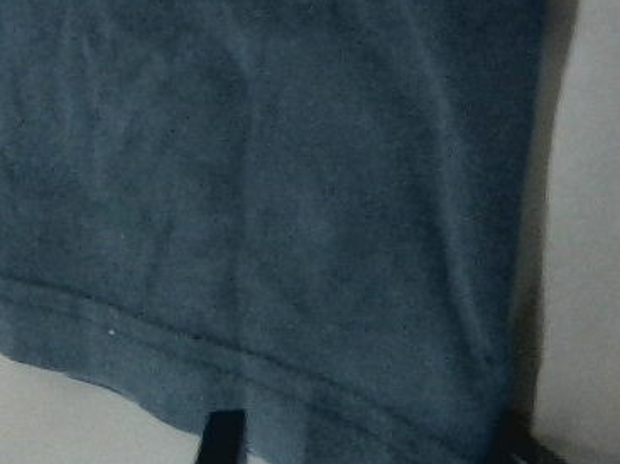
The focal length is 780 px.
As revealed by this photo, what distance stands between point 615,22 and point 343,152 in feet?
0.157

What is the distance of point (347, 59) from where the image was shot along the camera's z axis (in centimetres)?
12.9

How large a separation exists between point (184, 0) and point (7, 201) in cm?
7.2

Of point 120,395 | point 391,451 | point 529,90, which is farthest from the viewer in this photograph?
point 120,395

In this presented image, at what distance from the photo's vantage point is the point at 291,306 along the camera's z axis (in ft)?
0.488

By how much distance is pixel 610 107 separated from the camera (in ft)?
0.363

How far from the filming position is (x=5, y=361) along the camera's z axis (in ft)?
0.695

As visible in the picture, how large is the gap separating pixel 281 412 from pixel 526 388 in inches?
1.94

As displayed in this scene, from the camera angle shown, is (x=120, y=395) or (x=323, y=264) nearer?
(x=323, y=264)

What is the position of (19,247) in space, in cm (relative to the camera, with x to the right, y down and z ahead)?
(-6.8, 0.3, 18.5)

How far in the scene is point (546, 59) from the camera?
0.113 metres

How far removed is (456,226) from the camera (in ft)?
0.417

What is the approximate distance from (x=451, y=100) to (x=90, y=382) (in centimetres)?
11.6

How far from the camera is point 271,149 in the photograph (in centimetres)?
14.1

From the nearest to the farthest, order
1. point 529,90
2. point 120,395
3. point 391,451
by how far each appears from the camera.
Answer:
1. point 529,90
2. point 391,451
3. point 120,395

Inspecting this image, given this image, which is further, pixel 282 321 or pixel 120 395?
pixel 120 395

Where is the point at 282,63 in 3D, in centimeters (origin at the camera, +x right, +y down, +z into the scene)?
(-0.5, -3.0, 13.5)

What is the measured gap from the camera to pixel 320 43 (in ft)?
0.429

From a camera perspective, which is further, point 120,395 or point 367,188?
point 120,395

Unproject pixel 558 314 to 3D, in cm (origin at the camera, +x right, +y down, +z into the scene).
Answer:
(3.9, 1.3, 12.5)

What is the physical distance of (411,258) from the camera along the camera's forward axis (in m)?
0.134

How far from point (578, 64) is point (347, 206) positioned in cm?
4.5
